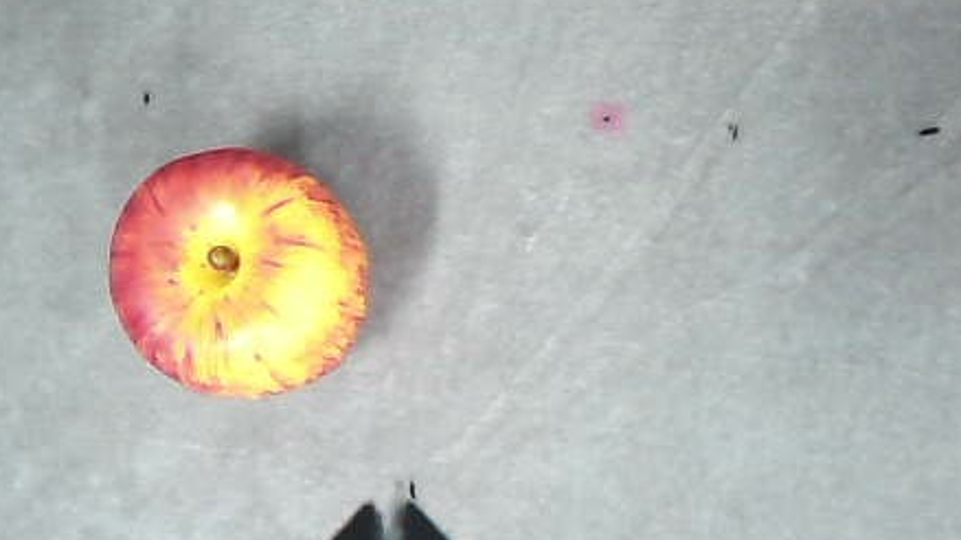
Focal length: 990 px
How wide is the apple where the fingers would close on it (centimetres)? A rough figure will do. Something like 8 cm.
What's the distance from my viewpoint to the apple (centimetres)? A rough figure will do. 28 cm or so.
